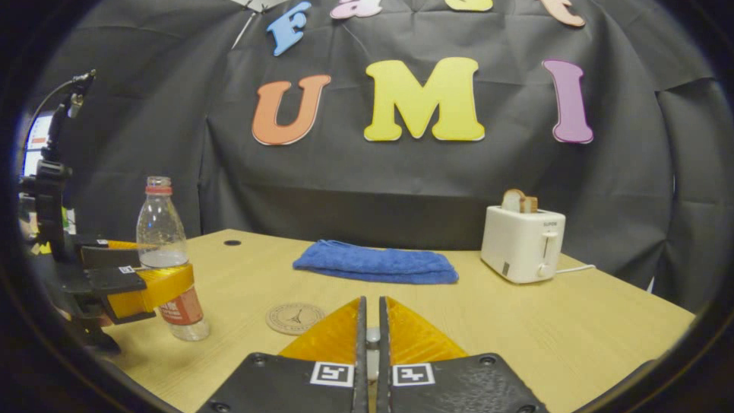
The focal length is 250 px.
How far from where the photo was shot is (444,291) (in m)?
0.43

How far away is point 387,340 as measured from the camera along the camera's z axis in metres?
0.10

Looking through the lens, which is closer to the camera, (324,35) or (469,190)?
(469,190)

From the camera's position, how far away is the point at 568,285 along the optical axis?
13.86 inches

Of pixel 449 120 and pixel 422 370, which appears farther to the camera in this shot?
pixel 449 120

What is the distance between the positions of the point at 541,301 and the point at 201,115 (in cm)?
127.3

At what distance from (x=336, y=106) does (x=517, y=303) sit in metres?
0.77

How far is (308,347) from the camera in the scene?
0.291 ft

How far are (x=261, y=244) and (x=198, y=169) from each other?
484 millimetres

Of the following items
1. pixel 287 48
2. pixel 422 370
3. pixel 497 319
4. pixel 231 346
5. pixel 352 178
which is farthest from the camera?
pixel 287 48

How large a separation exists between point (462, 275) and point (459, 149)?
371mm

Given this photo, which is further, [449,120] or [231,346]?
[449,120]

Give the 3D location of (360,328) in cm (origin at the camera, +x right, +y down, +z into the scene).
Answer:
(-0.4, 6.8, 10.6)

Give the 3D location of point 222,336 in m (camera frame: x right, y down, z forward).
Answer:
(-0.193, 0.199, 0.236)

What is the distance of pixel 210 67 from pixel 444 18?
101.9 centimetres

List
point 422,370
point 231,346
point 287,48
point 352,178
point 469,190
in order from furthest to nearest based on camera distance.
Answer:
point 287,48, point 352,178, point 469,190, point 231,346, point 422,370

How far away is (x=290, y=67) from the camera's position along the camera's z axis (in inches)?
30.38

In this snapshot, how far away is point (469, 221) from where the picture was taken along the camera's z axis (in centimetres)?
62.8

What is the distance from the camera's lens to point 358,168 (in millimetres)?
691

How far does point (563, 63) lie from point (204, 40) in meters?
1.48

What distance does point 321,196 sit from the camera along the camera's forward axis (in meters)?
0.72

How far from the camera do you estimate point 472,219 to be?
624 millimetres

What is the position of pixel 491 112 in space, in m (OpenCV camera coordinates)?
(0.346, -0.290, 0.565)
